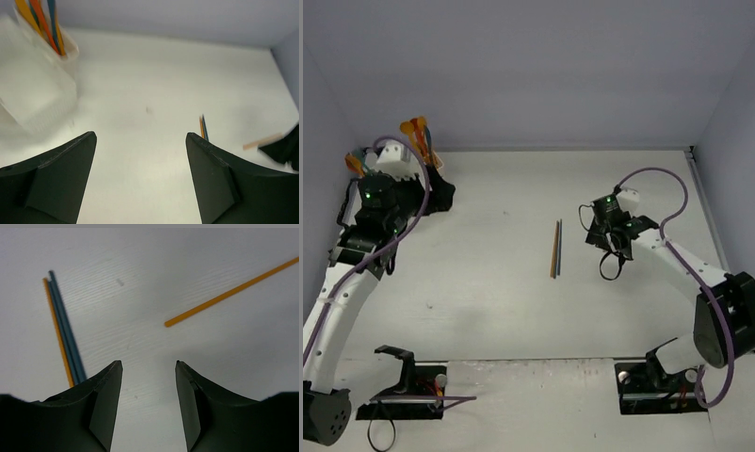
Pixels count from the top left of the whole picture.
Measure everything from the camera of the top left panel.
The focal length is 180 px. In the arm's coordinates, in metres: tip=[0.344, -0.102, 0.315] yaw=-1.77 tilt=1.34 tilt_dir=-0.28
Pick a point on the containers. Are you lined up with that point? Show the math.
Containers: pixel (37, 93)
Going straight down, the gripper lands at: (102, 177)
Error right in the picture ≈ -0.169 m
Error up in the picture ≈ 0.176 m
Picture right, in the arm's axes = (cos(yaw), sin(yaw)) = (cos(-1.77), sin(-1.77)) = (-0.198, -0.980)
Picture up, in the arm's axes = (-sin(yaw), cos(yaw)) = (0.980, -0.198)
Move = error right × picture right + error up × picture up = -0.169 × (-0.198, -0.980) + 0.176 × (0.980, -0.198) = (0.206, 0.131) m
Target = tip + move = (0.344, -0.102) + (0.206, 0.131) = (0.550, 0.029) m
Distance to move = √(0.206² + 0.131²) = 0.244 m
Lined up (within 0.02 m)? 0.244 ≥ 0.02, so no
